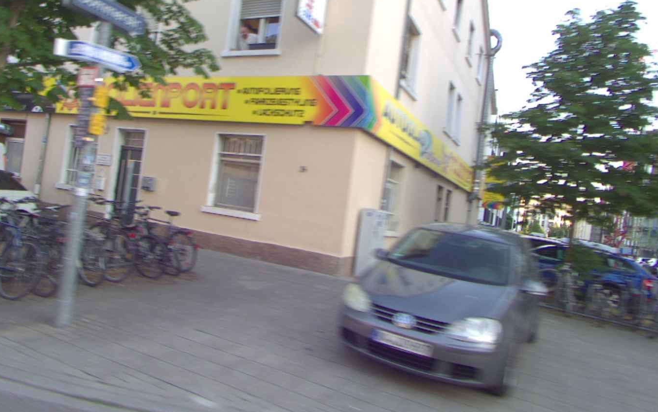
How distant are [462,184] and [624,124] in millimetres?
9010

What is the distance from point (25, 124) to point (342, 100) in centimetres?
1070

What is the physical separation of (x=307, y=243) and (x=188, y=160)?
3.82 m

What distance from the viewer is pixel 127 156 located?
12853 mm

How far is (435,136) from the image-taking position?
15.5m

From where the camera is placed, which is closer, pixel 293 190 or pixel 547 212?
pixel 293 190

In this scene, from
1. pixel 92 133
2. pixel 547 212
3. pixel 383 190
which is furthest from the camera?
pixel 547 212

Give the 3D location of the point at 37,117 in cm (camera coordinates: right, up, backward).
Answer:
(-885, 259, -1420)

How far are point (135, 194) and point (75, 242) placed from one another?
8.29 meters

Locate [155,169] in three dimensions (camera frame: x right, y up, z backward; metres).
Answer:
(-4.43, 0.90, -12.03)

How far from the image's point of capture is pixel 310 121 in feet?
33.2

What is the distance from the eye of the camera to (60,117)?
13.7 m

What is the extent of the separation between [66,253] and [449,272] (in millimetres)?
4062

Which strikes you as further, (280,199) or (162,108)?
(162,108)

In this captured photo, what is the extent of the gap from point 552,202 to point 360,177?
20.6 ft

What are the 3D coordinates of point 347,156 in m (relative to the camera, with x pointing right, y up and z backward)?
(0.37, 0.97, -9.82)

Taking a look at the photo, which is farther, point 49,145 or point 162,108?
point 49,145

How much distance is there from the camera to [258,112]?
417 inches

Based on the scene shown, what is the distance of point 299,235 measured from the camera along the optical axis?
10173 mm

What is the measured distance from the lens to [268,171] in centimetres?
1060

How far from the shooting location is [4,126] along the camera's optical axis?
49.3ft

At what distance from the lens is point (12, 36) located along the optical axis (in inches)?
269

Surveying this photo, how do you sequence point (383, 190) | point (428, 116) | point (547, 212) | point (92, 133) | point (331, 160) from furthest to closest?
1. point (428, 116)
2. point (547, 212)
3. point (383, 190)
4. point (331, 160)
5. point (92, 133)
